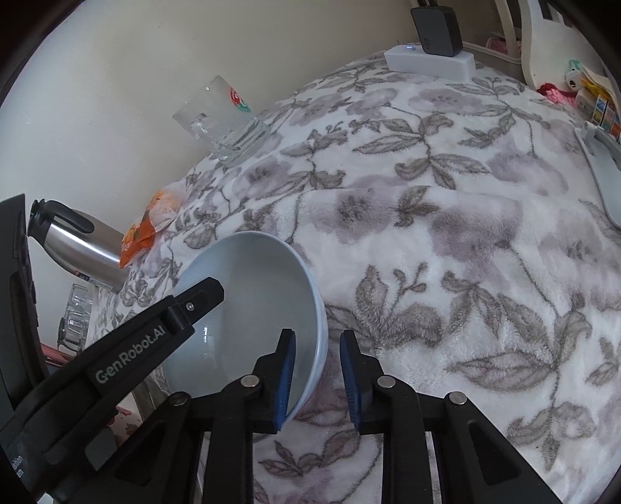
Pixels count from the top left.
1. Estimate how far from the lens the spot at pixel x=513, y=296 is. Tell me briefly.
Somewhere near 9.3 centimeters.
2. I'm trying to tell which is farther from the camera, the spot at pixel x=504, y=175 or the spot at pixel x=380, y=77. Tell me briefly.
The spot at pixel x=380, y=77, I'd say.
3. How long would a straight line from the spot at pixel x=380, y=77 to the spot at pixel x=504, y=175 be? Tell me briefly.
Close to 22.0 centimeters.
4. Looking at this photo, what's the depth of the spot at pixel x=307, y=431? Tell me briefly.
About 12.0 centimeters from the camera.
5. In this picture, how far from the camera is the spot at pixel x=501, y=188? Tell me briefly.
11.4 centimeters or so.
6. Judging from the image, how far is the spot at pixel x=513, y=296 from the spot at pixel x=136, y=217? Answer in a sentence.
I get 65.9 centimeters.
